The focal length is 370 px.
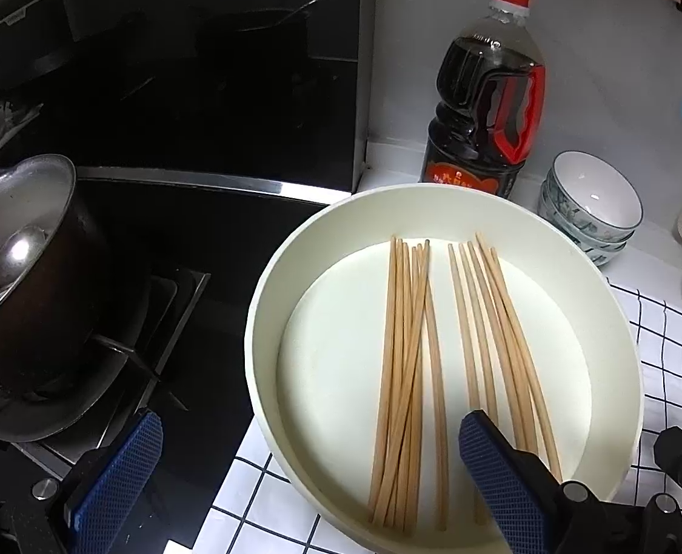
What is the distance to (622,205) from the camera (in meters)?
0.313

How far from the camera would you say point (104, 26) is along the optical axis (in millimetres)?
282

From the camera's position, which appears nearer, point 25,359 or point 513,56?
point 25,359

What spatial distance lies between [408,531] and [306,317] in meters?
0.174

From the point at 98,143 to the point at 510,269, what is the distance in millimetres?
537

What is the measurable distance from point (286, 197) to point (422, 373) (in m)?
0.252

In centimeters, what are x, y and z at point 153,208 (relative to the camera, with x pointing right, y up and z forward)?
(-22.5, 8.6, 40.5)

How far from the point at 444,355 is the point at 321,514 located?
0.517 feet

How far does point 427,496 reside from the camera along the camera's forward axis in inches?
8.07

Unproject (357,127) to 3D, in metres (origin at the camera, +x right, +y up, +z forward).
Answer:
(0.018, 0.148, 0.348)

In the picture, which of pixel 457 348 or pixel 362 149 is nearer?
pixel 457 348

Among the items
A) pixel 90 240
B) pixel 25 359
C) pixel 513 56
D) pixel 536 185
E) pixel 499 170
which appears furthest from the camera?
pixel 536 185

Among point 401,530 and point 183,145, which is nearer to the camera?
point 401,530

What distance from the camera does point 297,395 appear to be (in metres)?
0.246

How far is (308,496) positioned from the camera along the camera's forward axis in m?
0.155

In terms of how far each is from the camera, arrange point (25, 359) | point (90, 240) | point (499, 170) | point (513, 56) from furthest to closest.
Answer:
point (499, 170)
point (513, 56)
point (90, 240)
point (25, 359)

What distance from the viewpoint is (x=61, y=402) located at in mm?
217

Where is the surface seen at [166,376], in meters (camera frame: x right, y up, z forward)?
(-0.143, -0.080, 0.274)

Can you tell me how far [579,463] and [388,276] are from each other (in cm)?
22.3

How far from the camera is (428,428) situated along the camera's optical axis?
0.770 ft

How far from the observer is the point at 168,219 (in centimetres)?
39.1

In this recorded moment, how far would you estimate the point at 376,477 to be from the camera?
8.32 inches

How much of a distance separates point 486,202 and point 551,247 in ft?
0.232
